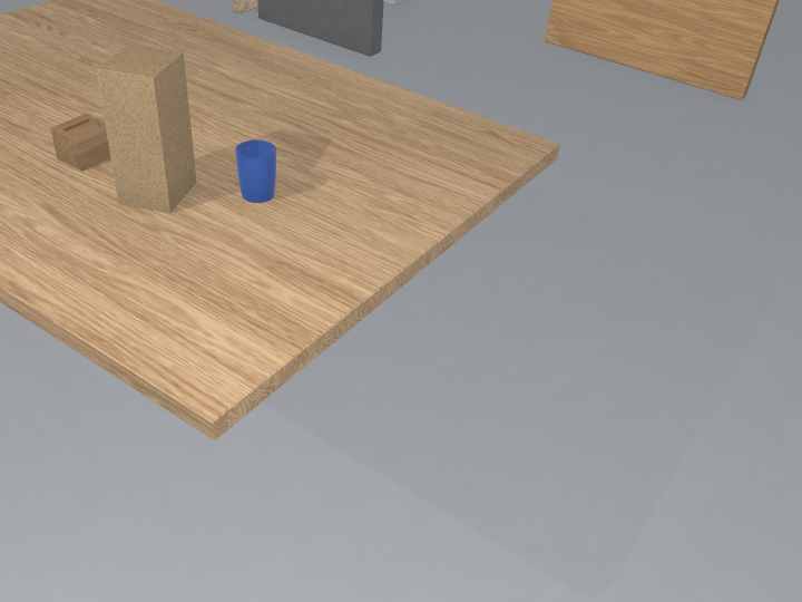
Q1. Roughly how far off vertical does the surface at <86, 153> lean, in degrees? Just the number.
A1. 0

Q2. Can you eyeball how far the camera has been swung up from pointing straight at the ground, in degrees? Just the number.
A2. 52

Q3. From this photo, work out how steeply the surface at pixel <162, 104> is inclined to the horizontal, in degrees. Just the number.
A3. 89

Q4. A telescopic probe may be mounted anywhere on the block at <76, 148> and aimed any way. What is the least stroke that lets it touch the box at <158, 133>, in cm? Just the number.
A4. 7.3

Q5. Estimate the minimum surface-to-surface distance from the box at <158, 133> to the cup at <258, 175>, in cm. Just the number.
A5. 6.5

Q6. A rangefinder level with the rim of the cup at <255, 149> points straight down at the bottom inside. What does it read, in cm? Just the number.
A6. 6.1

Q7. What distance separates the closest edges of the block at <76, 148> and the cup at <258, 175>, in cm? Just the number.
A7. 20.7

